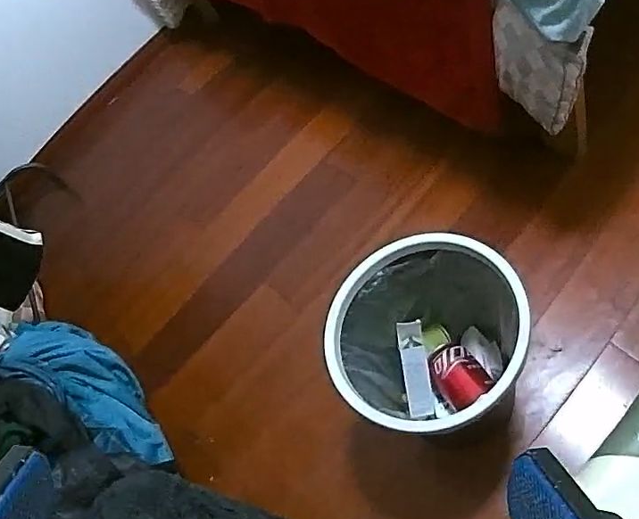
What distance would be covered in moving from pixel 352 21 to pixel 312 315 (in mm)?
601

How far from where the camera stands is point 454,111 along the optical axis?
1.02 metres

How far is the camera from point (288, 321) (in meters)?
1.06

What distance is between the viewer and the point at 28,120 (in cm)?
169.1

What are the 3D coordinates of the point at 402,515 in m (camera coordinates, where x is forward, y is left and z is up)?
(0.783, -0.133, -0.395)

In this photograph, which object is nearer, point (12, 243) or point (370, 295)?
point (370, 295)

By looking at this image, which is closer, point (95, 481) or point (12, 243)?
point (95, 481)

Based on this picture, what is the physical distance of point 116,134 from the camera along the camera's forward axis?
168.5cm

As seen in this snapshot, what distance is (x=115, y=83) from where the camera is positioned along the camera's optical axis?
184.0 cm

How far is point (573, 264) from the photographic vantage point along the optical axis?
34.89 inches

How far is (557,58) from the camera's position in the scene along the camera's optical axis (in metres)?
0.71

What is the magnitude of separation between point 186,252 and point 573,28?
3.127 feet

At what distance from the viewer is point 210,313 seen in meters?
1.14

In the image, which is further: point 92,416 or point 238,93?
point 238,93

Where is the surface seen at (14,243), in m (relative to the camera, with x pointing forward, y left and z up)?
(0.967, 0.597, 0.038)

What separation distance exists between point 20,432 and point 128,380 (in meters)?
0.26

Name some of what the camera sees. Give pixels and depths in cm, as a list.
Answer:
- red soda can [463,373]: 70.2 cm
- white carton [412,365]: 74.3 cm
- white round trash bin [424,241]: 69.0 cm

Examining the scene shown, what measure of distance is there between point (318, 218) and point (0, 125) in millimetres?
1239
